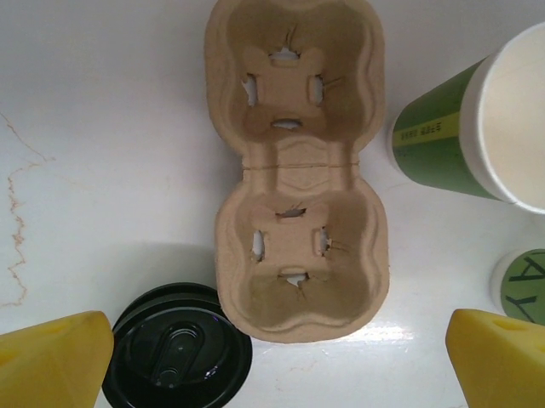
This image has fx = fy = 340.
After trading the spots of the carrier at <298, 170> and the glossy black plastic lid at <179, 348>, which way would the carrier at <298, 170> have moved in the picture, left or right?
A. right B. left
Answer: B
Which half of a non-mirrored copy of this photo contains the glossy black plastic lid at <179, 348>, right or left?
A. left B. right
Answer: A
